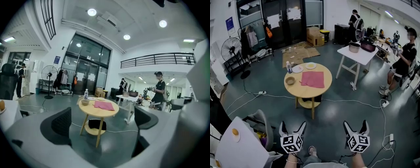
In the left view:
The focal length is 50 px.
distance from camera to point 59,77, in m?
About 2.037 meters.

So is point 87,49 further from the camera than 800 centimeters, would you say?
no

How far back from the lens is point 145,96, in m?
The depth is 5.655 meters.

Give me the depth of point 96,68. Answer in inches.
The camera is 152.2 inches from point 96,68.

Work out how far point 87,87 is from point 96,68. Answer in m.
I'd say 1.666 meters.

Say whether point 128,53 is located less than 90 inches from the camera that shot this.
no

